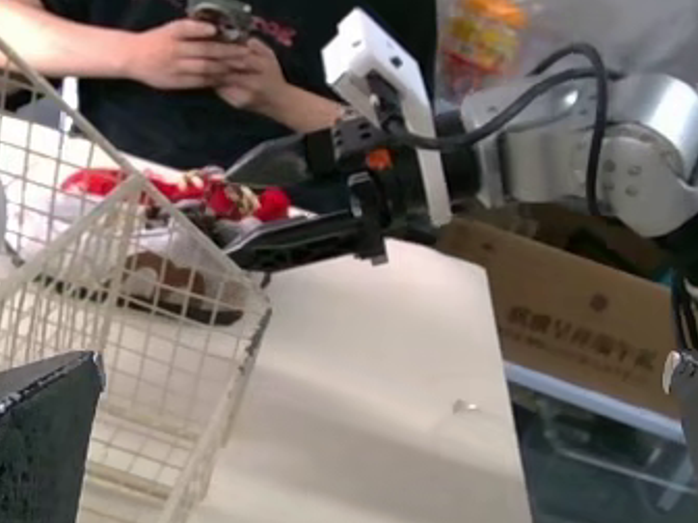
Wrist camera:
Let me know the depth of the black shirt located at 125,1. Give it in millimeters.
1156 mm
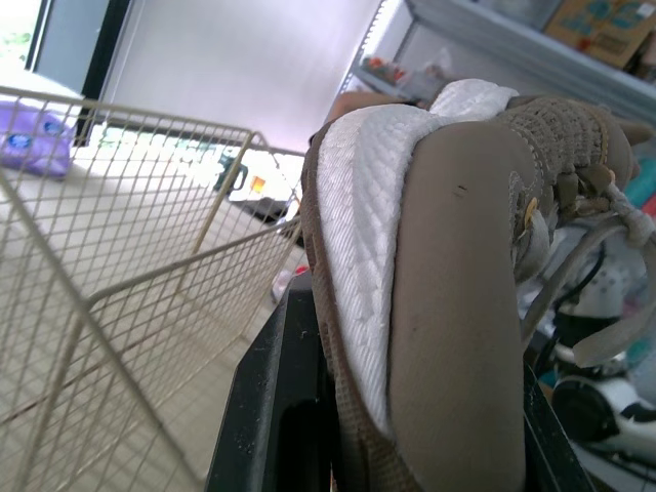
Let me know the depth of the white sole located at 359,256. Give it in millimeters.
63 mm
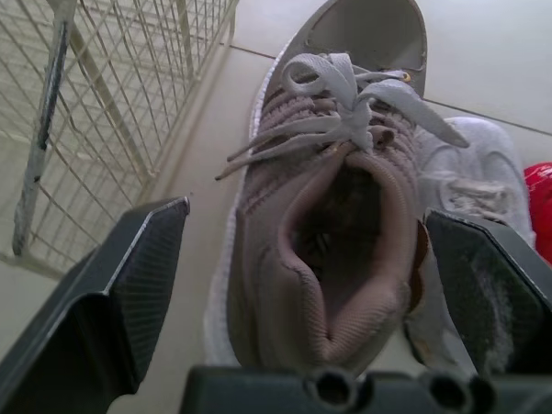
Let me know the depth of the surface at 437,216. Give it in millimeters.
95 mm
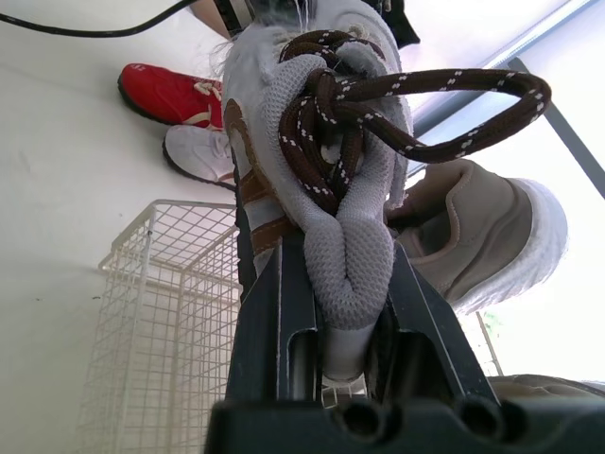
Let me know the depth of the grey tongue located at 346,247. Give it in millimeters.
67 mm
